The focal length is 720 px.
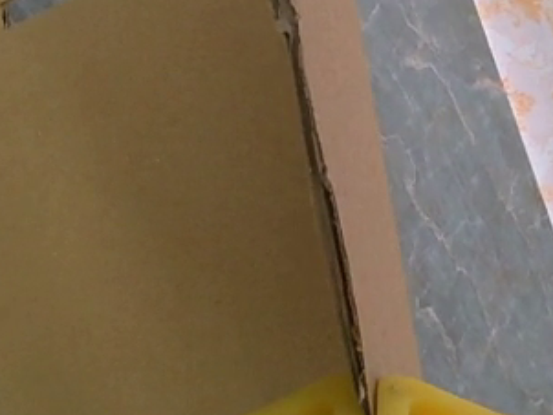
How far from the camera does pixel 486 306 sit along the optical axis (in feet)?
1.364

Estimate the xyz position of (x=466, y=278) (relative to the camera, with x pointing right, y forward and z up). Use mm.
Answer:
(109, 404, -41)

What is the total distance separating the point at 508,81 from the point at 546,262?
5.05 inches

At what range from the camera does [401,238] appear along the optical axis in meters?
0.367

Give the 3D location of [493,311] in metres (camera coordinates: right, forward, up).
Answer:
(0.129, 0.420, -0.062)

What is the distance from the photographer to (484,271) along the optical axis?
41.8 centimetres

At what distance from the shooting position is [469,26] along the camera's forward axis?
1.427ft

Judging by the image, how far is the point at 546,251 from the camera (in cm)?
47.1

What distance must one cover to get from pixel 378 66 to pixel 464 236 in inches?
4.44

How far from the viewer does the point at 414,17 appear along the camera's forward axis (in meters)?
0.396

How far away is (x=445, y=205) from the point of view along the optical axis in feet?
1.309

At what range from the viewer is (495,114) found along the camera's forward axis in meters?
0.445

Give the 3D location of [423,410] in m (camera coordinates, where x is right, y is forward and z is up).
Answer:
(0.017, 0.082, -0.023)

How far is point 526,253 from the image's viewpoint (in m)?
0.452
